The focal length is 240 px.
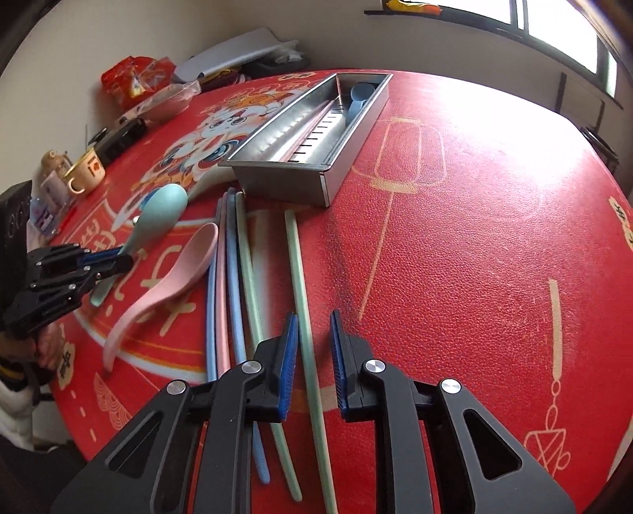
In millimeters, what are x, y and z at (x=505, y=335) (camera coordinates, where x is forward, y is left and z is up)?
(103, -111, -42)

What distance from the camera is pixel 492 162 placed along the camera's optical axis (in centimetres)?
18.4

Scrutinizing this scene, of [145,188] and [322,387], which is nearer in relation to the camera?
[322,387]

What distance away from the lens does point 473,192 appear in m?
0.165

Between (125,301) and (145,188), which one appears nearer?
(125,301)

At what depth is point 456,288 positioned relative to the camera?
0.414 feet

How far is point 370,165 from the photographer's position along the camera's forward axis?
0.204 metres

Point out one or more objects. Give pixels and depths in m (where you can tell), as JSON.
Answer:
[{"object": "blue spoon", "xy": [358, 99], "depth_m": 0.278}, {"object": "mug", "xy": [84, 173]}, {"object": "lone green chopstick", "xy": [306, 315], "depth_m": 0.133}]

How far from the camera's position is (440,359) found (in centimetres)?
10.7

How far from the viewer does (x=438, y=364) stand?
0.106m

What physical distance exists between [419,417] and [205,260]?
5.76 inches

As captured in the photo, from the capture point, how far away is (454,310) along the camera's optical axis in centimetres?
12.0

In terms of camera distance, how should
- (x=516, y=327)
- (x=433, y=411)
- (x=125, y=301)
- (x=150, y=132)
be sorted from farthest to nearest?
(x=150, y=132), (x=125, y=301), (x=516, y=327), (x=433, y=411)

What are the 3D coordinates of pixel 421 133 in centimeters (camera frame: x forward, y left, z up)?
(22.6, -12.2, 14.4)

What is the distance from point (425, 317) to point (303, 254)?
0.086m

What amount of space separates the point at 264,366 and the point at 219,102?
0.600 meters

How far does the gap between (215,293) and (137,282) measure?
0.097 m

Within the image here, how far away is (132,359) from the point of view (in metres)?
0.136
